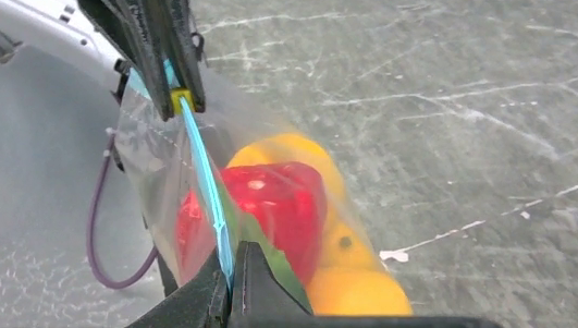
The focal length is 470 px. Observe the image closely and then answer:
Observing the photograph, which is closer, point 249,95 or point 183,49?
point 183,49

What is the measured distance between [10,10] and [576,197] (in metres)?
0.561

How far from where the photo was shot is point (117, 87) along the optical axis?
0.465 metres

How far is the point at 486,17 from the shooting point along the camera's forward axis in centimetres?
57.9

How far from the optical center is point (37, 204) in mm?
582

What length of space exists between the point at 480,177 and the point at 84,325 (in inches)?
17.85

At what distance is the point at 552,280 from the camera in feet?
1.447

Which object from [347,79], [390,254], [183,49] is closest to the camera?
[183,49]

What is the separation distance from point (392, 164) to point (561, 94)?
7.49 inches

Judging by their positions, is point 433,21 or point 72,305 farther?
point 433,21

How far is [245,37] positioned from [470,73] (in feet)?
0.935

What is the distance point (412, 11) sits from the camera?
60.5 centimetres

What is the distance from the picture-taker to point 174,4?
0.181m

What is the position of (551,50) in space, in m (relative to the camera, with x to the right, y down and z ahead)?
(0.288, -0.124, 0.545)

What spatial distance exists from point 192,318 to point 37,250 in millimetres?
560

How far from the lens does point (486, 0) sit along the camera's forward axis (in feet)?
1.938

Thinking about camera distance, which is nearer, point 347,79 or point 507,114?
point 507,114

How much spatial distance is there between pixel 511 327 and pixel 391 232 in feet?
0.446

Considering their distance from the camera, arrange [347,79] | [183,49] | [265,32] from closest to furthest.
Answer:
1. [183,49]
2. [347,79]
3. [265,32]

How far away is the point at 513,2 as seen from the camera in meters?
0.581

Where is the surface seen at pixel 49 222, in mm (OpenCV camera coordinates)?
(-299, 73, 566)

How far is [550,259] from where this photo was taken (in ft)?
1.472

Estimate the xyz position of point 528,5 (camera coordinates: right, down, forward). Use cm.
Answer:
(27.7, -18.3, 57.5)
